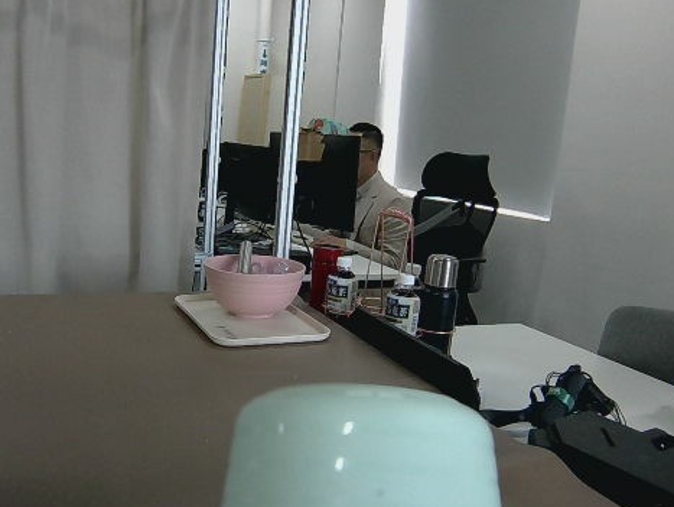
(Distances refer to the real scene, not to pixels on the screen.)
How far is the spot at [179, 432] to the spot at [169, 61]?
approximately 1357 mm

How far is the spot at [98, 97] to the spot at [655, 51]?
approximately 2279 mm

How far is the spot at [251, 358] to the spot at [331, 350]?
approximately 151 mm

